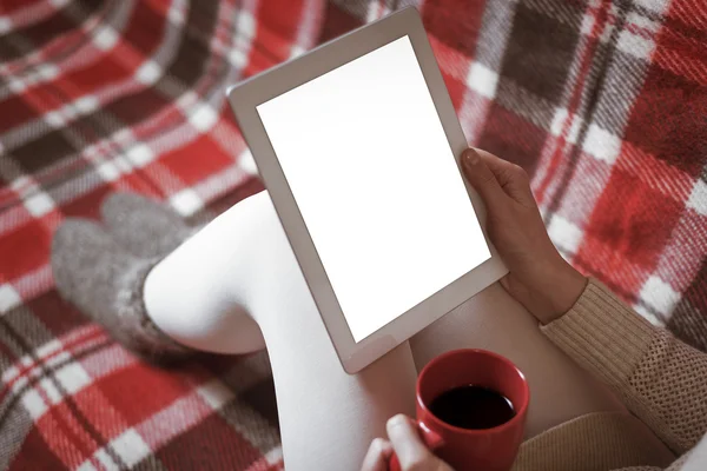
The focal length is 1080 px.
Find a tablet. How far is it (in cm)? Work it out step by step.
Pixel: (369, 185)
Endpoints: (334, 44), (408, 337)
Span in the image = √((408 - 334)² + (337 - 44)²) = 302 px
True span ≈ 22.4 cm
Distance from the camera = focal length × true span / span in the image = 1080 × 22.4 / 302 = 80.1 cm
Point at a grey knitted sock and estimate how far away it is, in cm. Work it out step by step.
Pixel: (108, 287)
Endpoints: (60, 226), (167, 360)
Span in the image = √((167 - 60)² + (360 - 226)²) = 171 px
True span ≈ 17.3 cm
Distance from the camera = focal length × true span / span in the image = 1080 × 17.3 / 171 = 109.3 cm
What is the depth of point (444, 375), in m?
0.750
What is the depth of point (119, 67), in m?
1.433
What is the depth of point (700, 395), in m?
0.830
